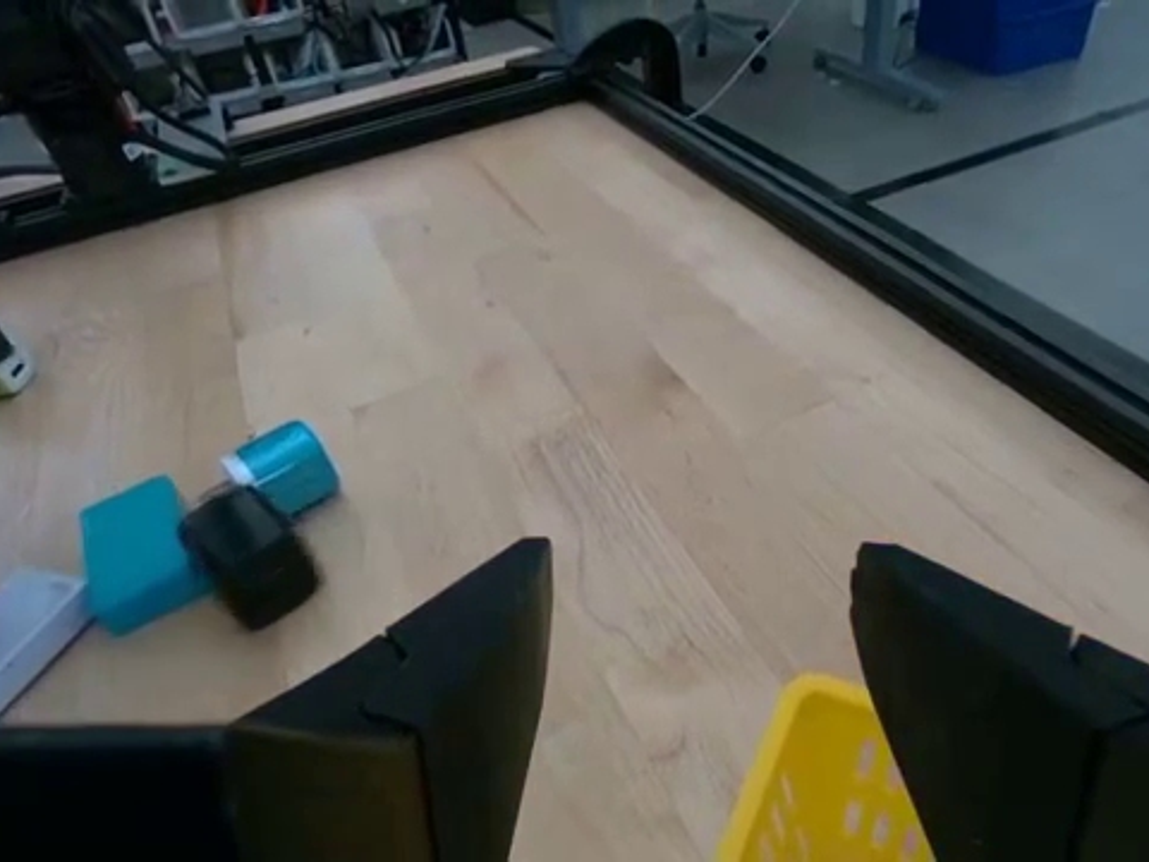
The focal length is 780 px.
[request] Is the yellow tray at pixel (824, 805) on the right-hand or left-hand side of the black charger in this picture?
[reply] Right.
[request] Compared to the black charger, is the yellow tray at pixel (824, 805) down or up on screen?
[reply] Down.
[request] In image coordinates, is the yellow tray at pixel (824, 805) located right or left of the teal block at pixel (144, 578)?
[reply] Right.
